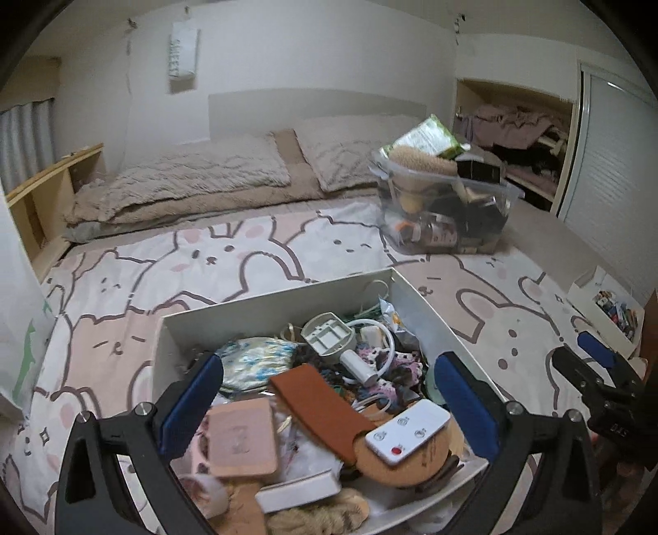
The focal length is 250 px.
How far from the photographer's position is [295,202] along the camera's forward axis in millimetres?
804

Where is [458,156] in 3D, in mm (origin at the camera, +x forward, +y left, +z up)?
(472, -304, 288)

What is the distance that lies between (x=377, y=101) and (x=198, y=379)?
1.411 metres

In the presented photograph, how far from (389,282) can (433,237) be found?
28.9 cm

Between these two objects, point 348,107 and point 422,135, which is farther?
point 348,107

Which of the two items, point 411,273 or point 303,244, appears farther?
point 303,244

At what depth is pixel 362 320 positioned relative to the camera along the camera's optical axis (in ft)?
1.009

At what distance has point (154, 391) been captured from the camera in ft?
0.599

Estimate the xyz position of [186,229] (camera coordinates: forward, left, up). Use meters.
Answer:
(0.628, 0.395, 0.150)

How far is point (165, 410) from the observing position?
63 millimetres

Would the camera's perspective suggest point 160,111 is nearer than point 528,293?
No

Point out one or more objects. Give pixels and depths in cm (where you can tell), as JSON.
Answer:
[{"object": "brown strap", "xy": [317, 408], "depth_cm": 20.3}, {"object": "clear plastic bin", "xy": [444, 214]}, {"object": "pink card case", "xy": [241, 440], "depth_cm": 17.6}, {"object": "white remote", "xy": [407, 432], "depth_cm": 18.5}, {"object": "white box", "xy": [272, 301], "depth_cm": 29.4}]

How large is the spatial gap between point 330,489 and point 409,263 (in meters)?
0.490

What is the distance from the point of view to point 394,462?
0.157 m

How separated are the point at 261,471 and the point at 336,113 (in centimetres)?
132.5

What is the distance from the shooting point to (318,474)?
151 mm

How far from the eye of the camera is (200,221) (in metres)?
0.671

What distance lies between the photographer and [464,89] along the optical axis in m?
1.062
